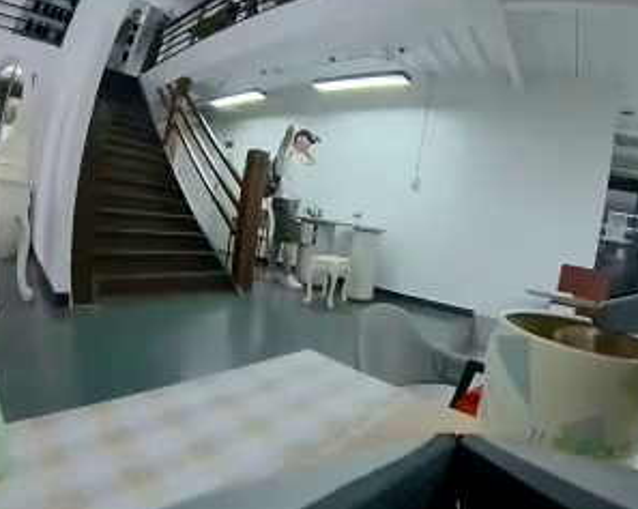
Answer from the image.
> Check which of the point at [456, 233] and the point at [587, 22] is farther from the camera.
The point at [456, 233].
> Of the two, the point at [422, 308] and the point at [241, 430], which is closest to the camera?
The point at [241, 430].
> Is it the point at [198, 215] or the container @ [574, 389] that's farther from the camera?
The point at [198, 215].
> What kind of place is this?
It is an indoor room with white walls, a shiny floor and a staircase leading up.
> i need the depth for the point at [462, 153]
9.8 ft.
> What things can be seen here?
Staircase, person, white stool, tables, chairs, patterned round container, ceiling lights
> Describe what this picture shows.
A person in a cap and shorts stands with raised arms near a dark staircase in a white-walled room, with a checkered table surface and a patterned round container in the foreground.
